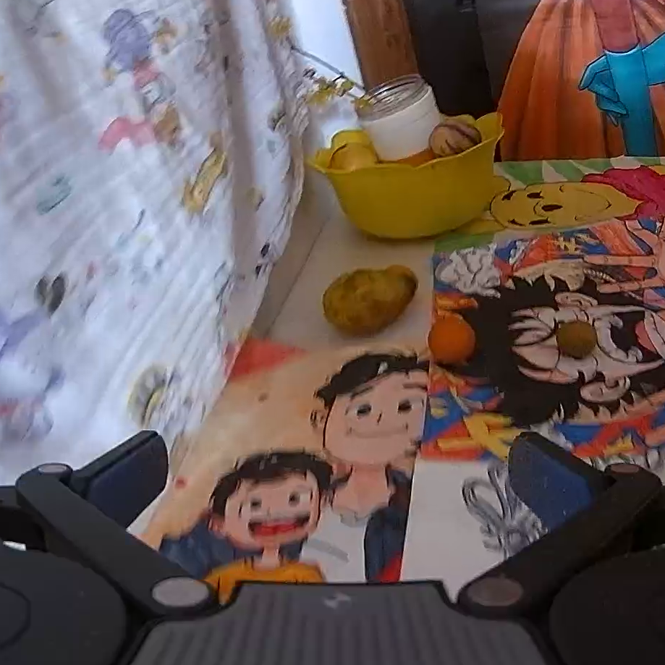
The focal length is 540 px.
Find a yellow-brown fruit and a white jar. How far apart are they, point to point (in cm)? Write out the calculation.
Yellow-brown fruit: pixel (370, 300), depth ≈ 40.8 cm
White jar: pixel (398, 122), depth ≈ 50.2 cm
Offset across the image ≈ 17.8 cm
Depth offset = 50.2 - 40.8 = 9.4 cm
Total distance = sqrt(offset across the image^2 + depth offset^2) = sqrt(17.8^2 + 9.4^2) = 20.1 cm
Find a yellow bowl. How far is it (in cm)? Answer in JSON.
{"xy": [406, 198], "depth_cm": 51.1}
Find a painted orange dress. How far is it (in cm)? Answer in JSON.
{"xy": [561, 71], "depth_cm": 79.3}
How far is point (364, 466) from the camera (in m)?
0.308
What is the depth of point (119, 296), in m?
0.229
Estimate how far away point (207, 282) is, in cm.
30.6
